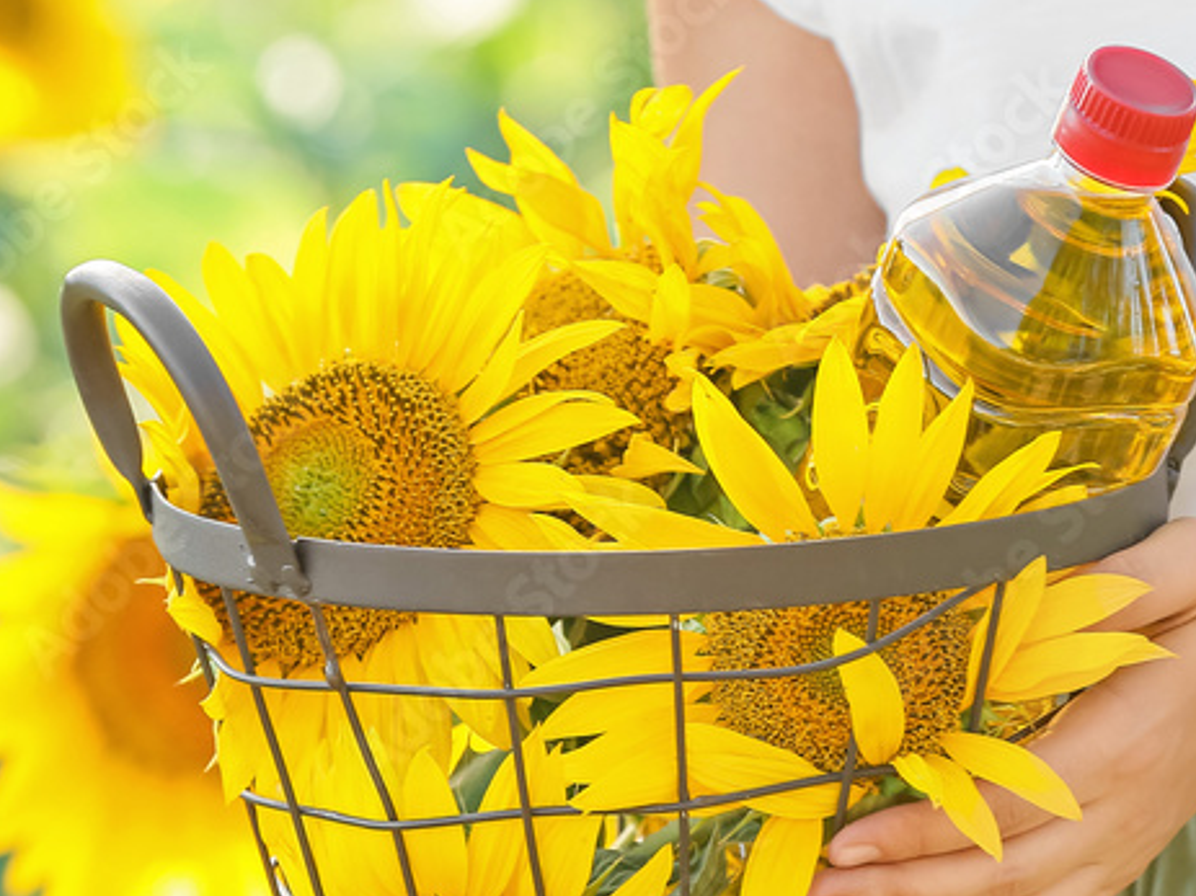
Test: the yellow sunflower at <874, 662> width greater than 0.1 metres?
Yes.
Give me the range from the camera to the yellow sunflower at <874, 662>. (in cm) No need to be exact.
I'd say 91 centimetres.
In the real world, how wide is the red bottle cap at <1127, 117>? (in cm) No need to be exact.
Just about 4 centimetres.
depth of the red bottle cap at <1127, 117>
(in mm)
The depth is 928 millimetres.
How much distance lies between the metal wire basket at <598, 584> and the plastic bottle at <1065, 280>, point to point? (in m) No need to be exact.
Around 0.18 metres.
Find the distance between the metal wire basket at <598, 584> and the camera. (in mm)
About 894 millimetres from the camera.
